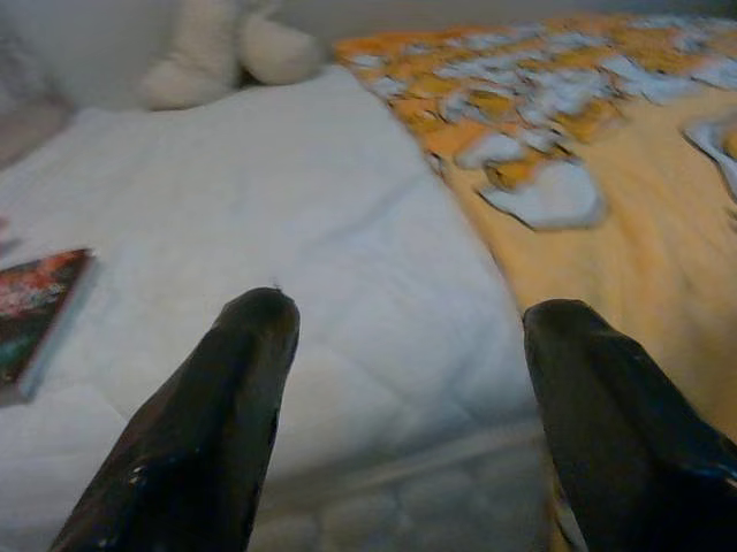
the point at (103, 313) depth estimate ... 453mm
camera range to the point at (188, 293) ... 462mm
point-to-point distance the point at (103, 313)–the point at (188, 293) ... 82mm
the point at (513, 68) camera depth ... 971mm
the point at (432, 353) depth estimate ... 379mm
